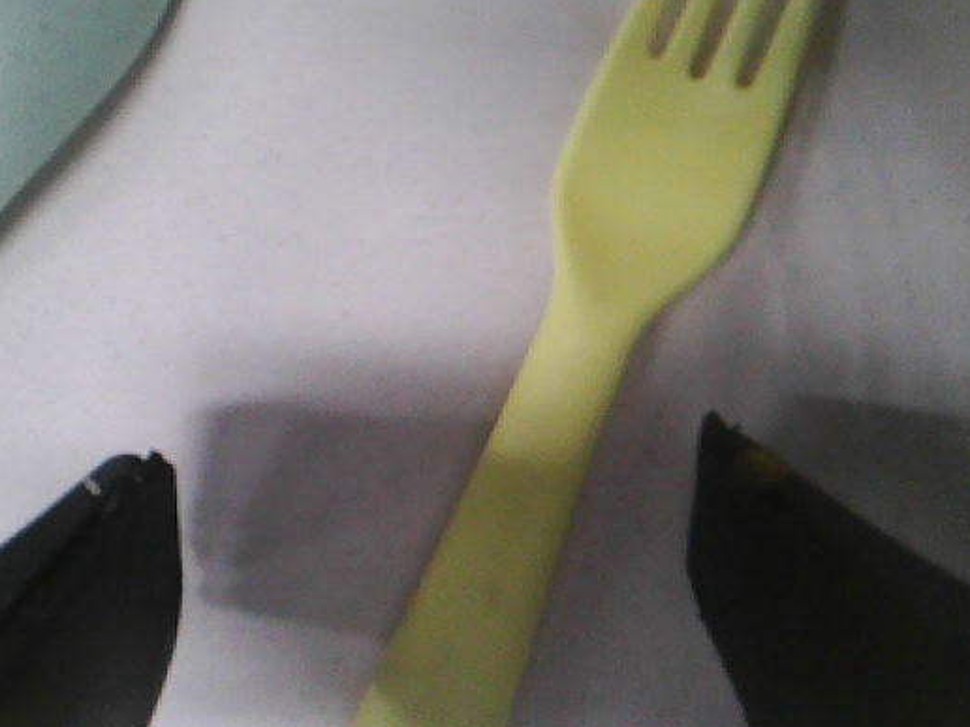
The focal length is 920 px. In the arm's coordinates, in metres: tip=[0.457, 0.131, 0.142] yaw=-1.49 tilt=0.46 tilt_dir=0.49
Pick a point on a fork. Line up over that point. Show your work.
Fork: pixel (666, 156)
Where the gripper would land: (451, 496)
Error right in the image: about 0.030 m
Error up in the image: about 0.046 m
Image right, in the arm's axes = (cos(yaw), sin(yaw)) = (cos(-1.49), sin(-1.49)) = (0.081, -0.997)
Image up, in the arm's axes = (-sin(yaw), cos(yaw)) = (0.997, 0.081)
Move = error right * image right + error up * image up = 0.030 * (0.081, -0.997) + 0.046 * (0.997, 0.081) = (0.048, -0.026) m
New position = tip + move = (0.457, 0.131) + (0.048, -0.026) = (0.505, 0.105) m
Length of the move = sqrt(0.048^2 + (-0.026)^2) = 0.055 m
Lined up before the move (within 0.02 m)? 0.055 >= 0.02, so no
